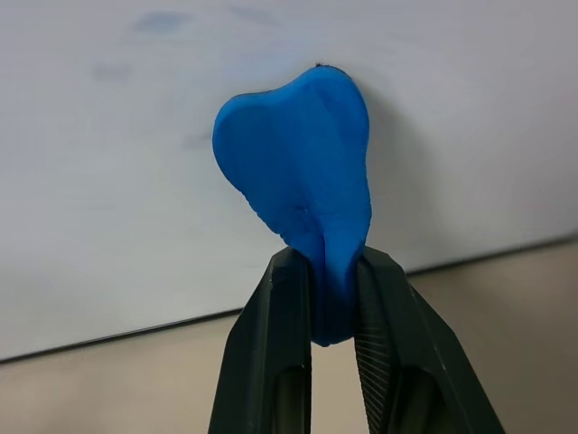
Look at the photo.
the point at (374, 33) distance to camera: 79 millimetres
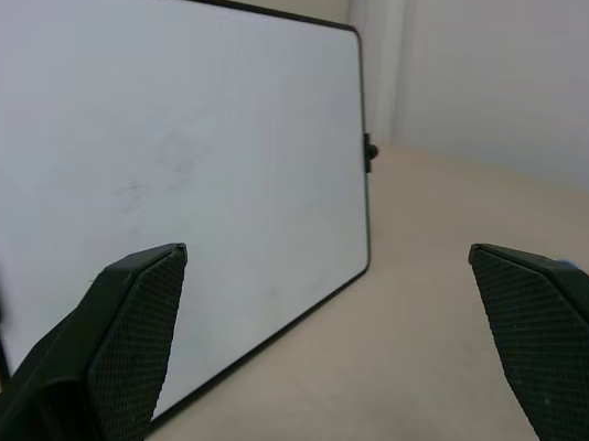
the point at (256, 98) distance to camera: 256 millimetres
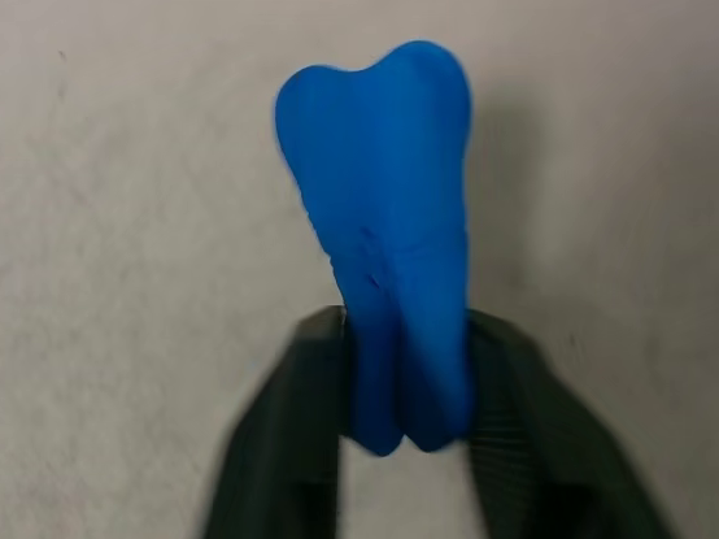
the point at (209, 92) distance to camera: 153 millimetres
